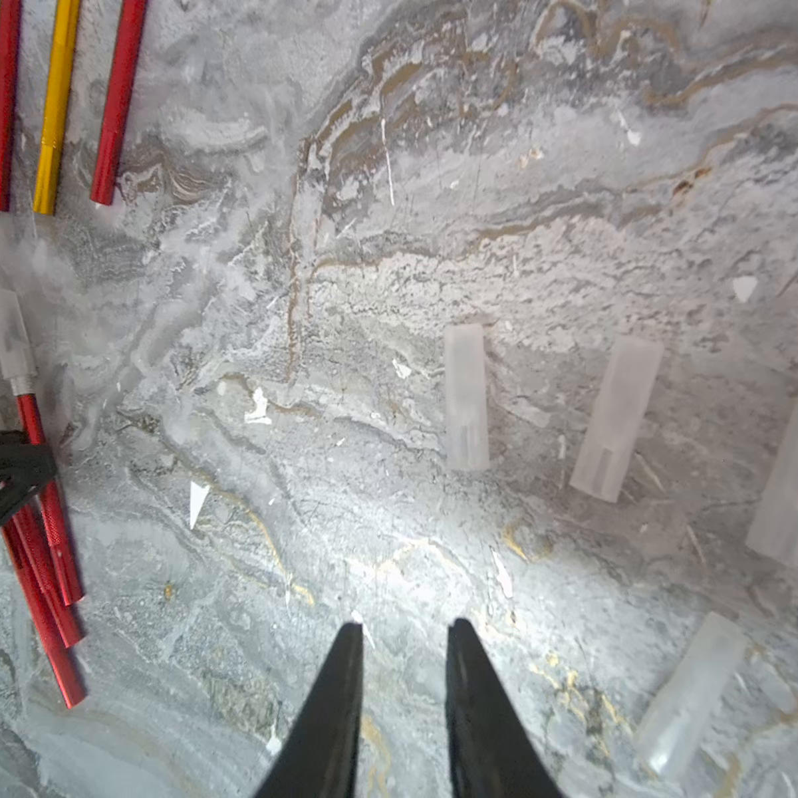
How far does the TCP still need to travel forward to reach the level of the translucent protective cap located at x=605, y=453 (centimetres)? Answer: 4.0 centimetres
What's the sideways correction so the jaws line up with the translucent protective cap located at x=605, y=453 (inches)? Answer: 2.1 inches right
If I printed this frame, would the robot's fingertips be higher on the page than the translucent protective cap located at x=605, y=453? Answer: no
